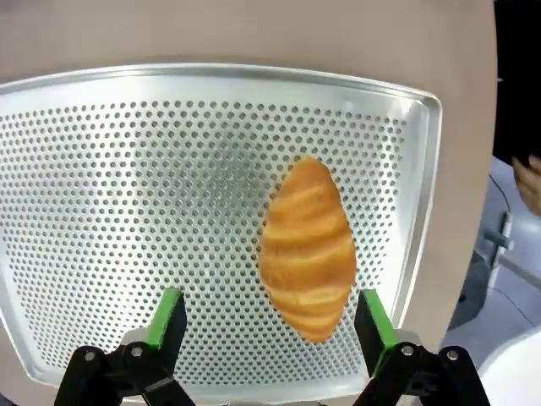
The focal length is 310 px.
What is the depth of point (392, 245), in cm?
25.1
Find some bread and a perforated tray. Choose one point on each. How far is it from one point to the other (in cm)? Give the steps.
Bread: at (307, 257), depth ≈ 19.2 cm
Perforated tray: at (141, 172), depth ≈ 20.8 cm
Difference in the image plane ≈ 13.0 cm
Depth difference = 20.8 - 19.2 = 1.6 cm
Distance = √(difference in the image plane² + depth difference²) = √(13.0² + 1.6²) = 13.1 cm
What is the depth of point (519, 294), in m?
1.560
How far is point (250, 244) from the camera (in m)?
0.233
